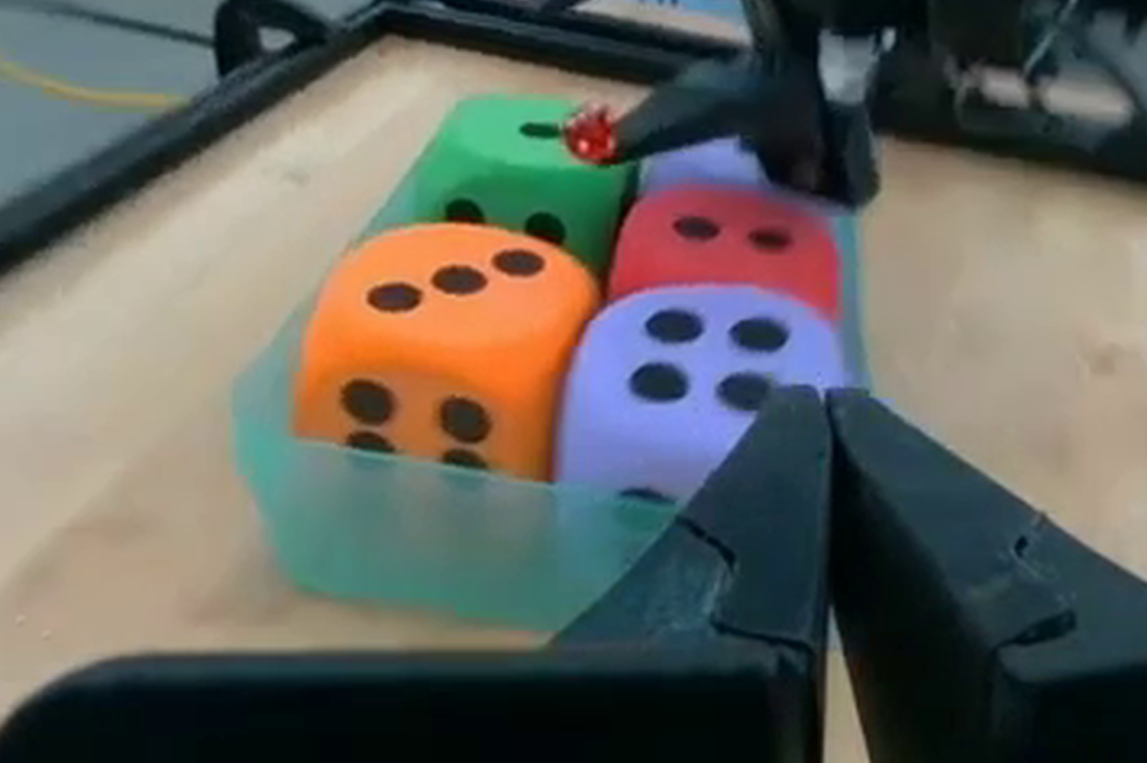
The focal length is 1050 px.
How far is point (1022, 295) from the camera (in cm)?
53.8
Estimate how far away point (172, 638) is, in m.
0.298
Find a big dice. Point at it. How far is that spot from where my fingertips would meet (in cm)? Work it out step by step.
Where the fingertips would meet: pixel (819, 424), depth ~ 11.0 cm
Big dice: pixel (557, 308), depth ~ 32.5 cm
Ahead = object depth - fingertip depth = 32.5 - 11.0 = 21.5 cm
Right of the fingertips ~ -6.1 cm
Down from the fingertips ~ 0.2 cm
Straight-line distance = sqrt(ahead**2 + right**2 + down**2) = sqrt(21.5**2 + (-6.1)**2 + 0.2**2) = 22.3 cm
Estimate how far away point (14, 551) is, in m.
0.315
